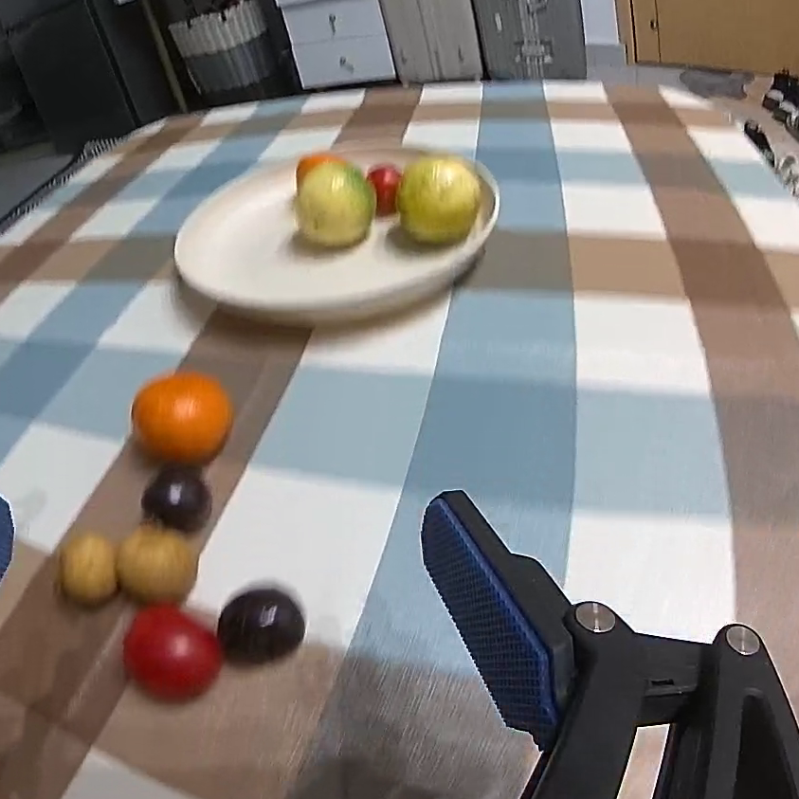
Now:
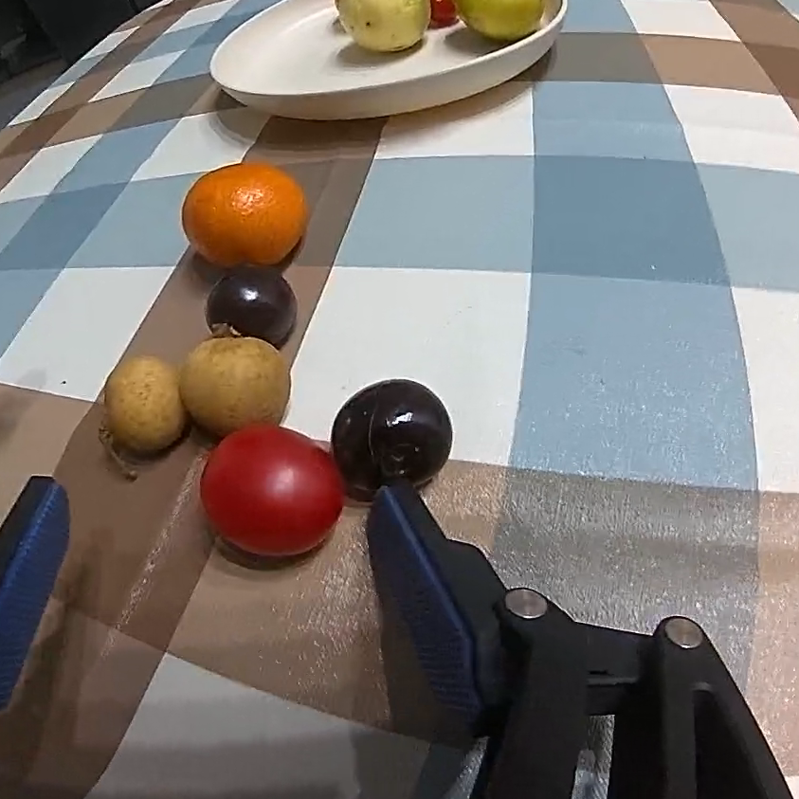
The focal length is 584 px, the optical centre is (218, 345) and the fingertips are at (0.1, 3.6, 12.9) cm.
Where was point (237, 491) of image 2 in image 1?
[147, 651]
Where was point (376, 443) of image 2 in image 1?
[247, 634]
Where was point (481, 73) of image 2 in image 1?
[404, 290]
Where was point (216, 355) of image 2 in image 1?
[143, 545]
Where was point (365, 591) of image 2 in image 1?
[234, 725]
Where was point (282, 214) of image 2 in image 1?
[209, 424]
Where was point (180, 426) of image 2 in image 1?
[113, 591]
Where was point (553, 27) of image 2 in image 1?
[484, 234]
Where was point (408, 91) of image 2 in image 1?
[335, 306]
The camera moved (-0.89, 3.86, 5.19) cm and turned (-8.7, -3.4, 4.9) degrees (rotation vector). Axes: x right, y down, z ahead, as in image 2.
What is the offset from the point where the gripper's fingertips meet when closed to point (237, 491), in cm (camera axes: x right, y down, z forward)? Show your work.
Same point in image 1: (147, 651)
Lens distortion: too large to triangulate
Depth ~ 11.9 cm
Right of the camera = (x - centre x) * depth / focal length = (237 - 218) * 11.9 / 584 = 0.4 cm
Down from the camera = (y - centre y) * depth / focal length = (491 - 345) * 11.9 / 584 = 3.0 cm
Offset = (right, down, depth) - fingertips = (0.4, 3.0, 11.9) - (0.1, 3.6, 12.9) = (0.3, -0.6, -1.0) cm
If I closed now, would that point be between the fingertips? yes
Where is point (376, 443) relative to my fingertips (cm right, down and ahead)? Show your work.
Same point in image 1: (247, 634)
Lens distortion: too large to triangulate
Depth ~ 11.9 cm
Right of the camera ~ 3.4 cm
Down from the camera ~ 2.1 cm
Offset = (right, down, depth) - fingertips = (3.4, 2.1, 11.9) - (0.1, 3.6, 12.9) = (3.3, -1.5, -1.0) cm
If I closed now, would that point be between the fingertips? no
